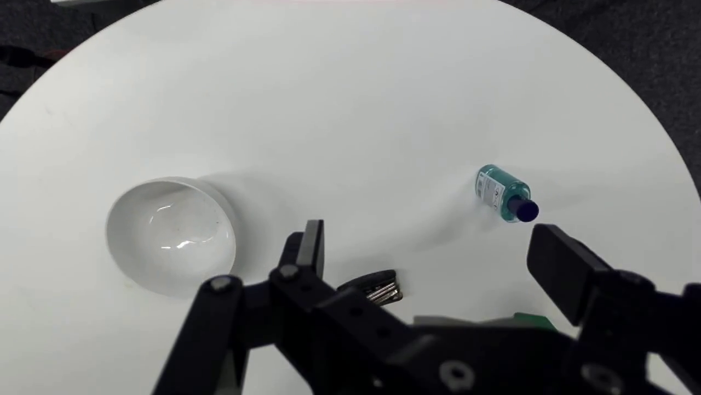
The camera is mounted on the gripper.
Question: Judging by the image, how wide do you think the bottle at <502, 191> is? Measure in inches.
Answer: 1.7 in

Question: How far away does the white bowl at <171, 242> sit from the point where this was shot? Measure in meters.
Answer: 0.504 m

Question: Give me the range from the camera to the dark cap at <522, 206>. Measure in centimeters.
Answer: 39.2 cm

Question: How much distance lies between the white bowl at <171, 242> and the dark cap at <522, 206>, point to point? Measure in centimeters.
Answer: 43.6 cm

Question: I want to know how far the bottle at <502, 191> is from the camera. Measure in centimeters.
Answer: 42.2 cm

